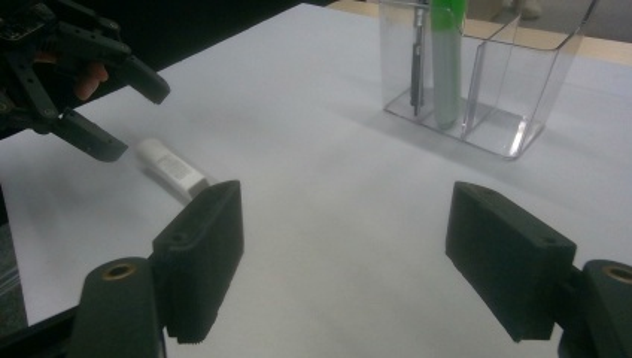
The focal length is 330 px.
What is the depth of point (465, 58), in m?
0.22
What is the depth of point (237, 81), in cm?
40.7
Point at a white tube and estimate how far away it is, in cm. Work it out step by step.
Pixel: (170, 167)
Edge pixels: (161, 178), (179, 156)
Apparent size = √((179 - 161)² + (178 - 156)²) = 28 px
Physical size ≈ 2.4 cm
Depth = focal length · physical size / apparent size = 330 · 2.4 / 28 = 28.3 cm
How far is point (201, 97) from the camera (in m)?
0.39
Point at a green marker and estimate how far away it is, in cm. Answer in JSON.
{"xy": [446, 61], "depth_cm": 23.3}
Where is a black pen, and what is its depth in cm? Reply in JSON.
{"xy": [418, 51], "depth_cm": 24.7}
